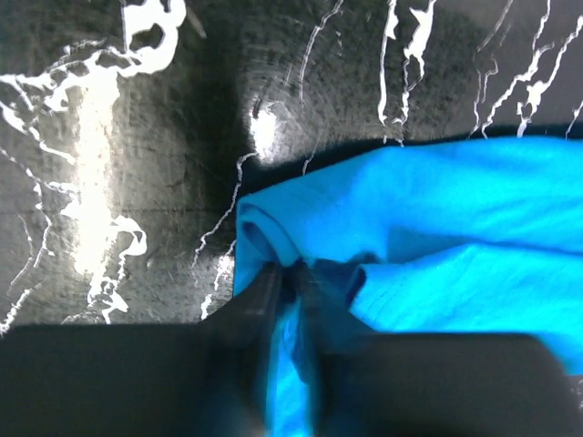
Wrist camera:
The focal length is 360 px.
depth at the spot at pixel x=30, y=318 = 13.9 cm
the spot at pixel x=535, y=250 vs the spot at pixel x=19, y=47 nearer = the spot at pixel x=19, y=47
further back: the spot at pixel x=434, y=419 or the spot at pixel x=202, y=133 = the spot at pixel x=202, y=133
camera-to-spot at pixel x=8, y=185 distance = 11.5 cm
